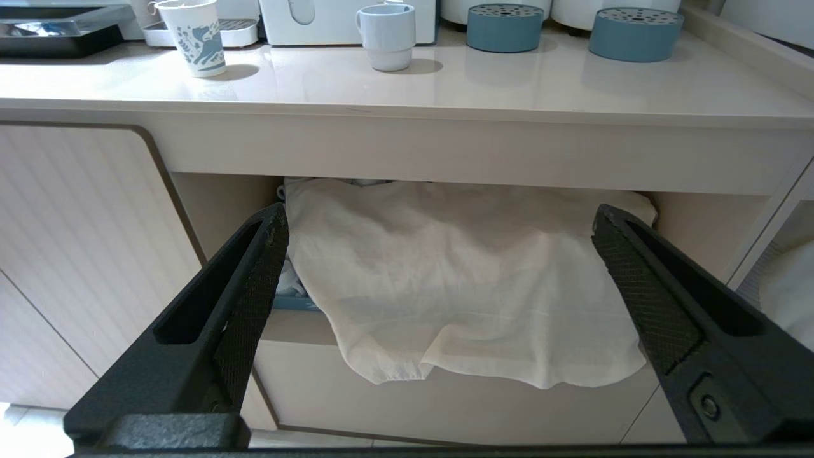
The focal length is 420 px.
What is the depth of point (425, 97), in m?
0.503
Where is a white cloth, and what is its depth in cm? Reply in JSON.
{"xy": [459, 284], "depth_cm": 77.2}
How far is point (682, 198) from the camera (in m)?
0.702
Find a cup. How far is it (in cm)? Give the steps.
Location: (385, 21)
Endpoints: (362, 37), (415, 37)
Span in the image = 415 − 362 = 53 px
True span ≈ 7.2 cm
Distance from the camera = focal length × true span / span in the image = 420 × 7.2 / 53 = 57.1 cm
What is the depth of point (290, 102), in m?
0.498
